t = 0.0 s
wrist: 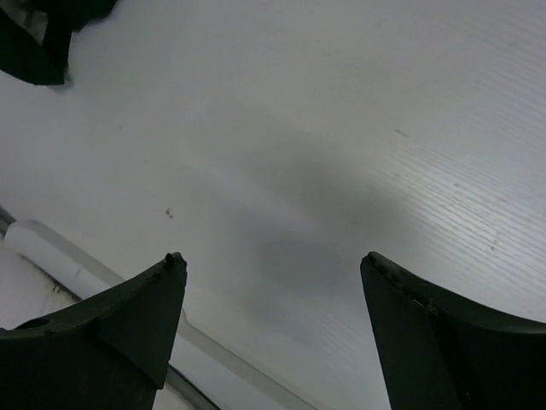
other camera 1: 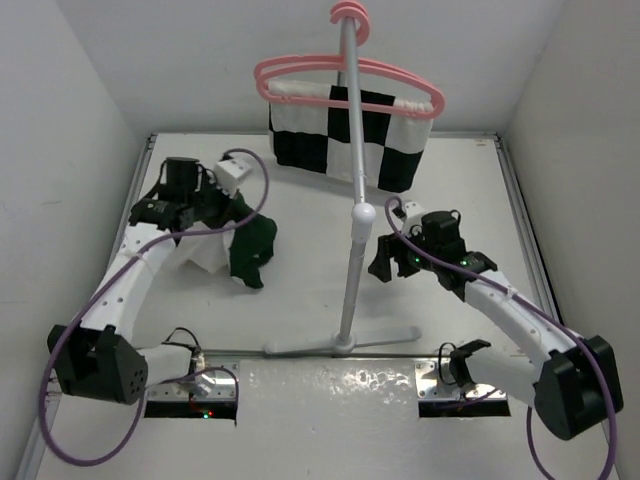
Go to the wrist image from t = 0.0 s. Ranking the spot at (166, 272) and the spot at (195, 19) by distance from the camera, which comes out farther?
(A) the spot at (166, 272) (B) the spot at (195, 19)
B

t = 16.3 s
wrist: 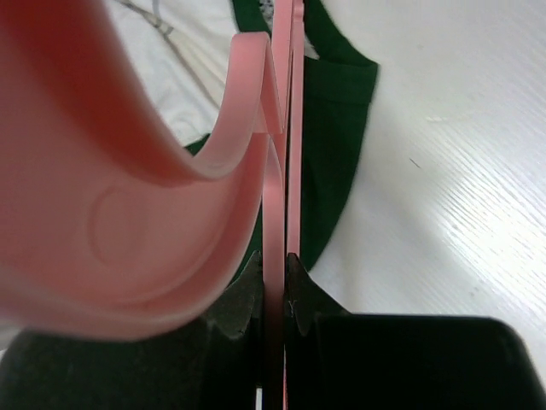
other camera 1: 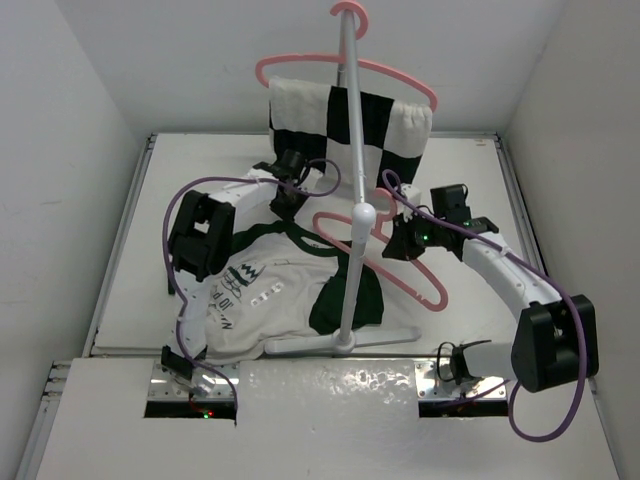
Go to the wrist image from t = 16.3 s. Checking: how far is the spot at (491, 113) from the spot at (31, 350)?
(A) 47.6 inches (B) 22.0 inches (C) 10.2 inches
C

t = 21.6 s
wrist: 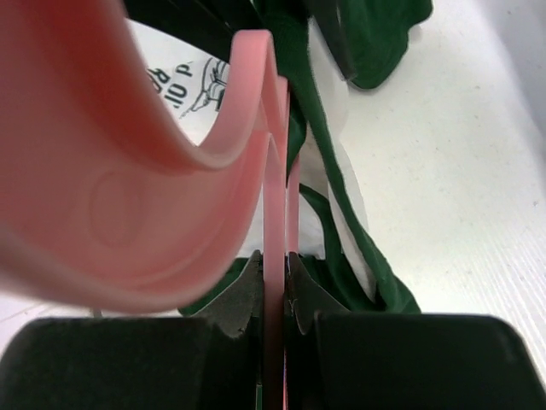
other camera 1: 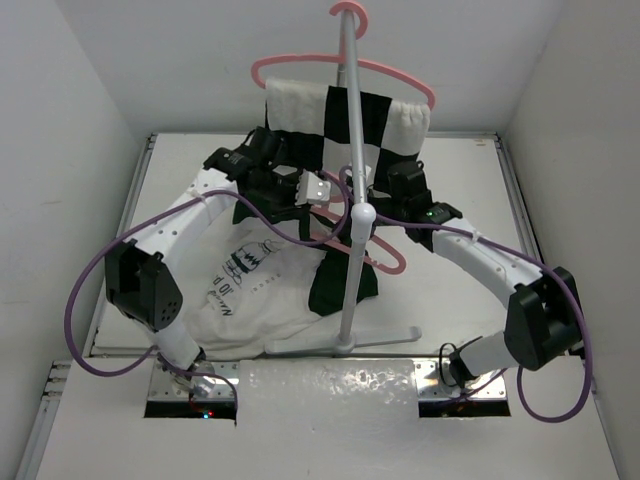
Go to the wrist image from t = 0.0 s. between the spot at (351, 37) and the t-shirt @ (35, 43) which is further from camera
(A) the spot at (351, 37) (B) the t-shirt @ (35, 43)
B

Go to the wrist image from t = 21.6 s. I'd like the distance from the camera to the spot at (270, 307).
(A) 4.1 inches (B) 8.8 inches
A

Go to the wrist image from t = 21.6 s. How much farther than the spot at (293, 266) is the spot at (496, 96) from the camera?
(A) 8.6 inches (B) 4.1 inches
A

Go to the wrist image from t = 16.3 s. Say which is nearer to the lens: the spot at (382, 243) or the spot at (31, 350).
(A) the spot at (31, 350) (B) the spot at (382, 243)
A

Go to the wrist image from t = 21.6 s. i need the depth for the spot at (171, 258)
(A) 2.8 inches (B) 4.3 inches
A

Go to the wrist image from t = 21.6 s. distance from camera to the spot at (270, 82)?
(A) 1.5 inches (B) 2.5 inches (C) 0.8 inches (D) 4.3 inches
D

